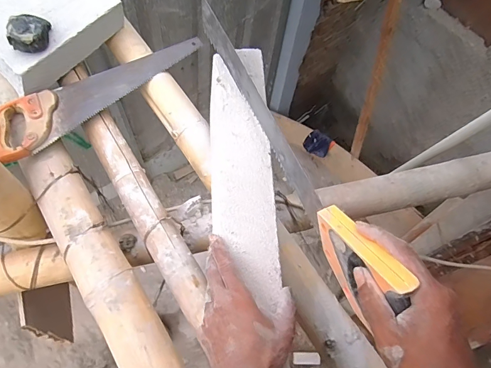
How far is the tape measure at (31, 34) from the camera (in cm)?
67.8
